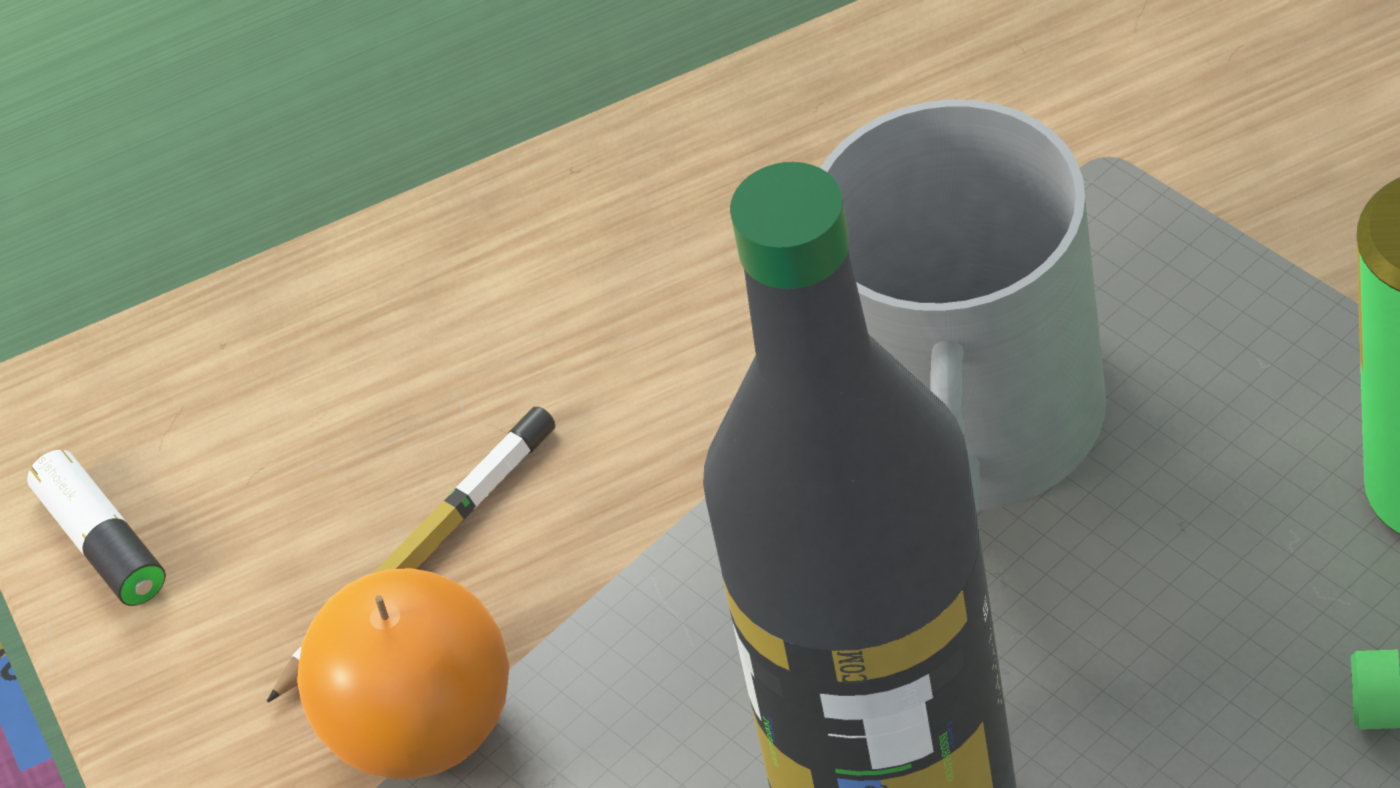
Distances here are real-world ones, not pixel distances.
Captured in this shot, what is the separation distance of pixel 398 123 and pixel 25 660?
0.305 metres

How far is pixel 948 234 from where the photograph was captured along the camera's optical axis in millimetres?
1491

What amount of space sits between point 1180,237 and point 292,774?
36.2 cm

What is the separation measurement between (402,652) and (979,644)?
0.201 meters

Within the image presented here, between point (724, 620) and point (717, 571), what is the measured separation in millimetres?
21

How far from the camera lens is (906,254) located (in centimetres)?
149.3

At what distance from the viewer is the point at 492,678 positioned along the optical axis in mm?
1403

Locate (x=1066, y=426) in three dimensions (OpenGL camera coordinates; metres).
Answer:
(0.121, -0.011, -1.454)

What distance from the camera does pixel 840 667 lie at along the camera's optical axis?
126.1 centimetres

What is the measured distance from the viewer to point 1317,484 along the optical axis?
145.6 cm

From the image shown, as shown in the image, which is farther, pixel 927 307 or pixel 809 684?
pixel 927 307

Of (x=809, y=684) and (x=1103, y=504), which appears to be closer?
(x=809, y=684)

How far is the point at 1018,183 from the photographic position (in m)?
1.461

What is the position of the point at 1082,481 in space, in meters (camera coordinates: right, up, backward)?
(0.128, -0.029, -1.470)

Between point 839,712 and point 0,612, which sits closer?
point 839,712

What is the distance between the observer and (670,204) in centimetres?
157.3

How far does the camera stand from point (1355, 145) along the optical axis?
1.546 metres
